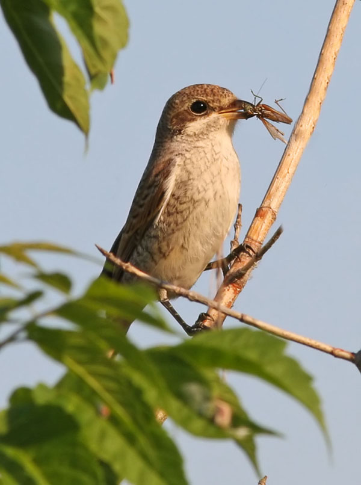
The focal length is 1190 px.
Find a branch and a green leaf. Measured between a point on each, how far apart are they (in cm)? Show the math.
Branch: pixel (233, 313), depth ≈ 58.1 cm
Green leaf: pixel (256, 362), depth ≈ 45.1 cm
Gap across the image ≈ 1.1 cm
Depth gap = 58.1 - 45.1 = 13.0 cm
Total distance = √(gap across the image² + depth gap²) = √(1.1² + 13.0²) = 13.0 cm
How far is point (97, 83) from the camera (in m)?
0.512
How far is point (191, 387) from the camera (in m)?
0.455
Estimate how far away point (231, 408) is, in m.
0.462
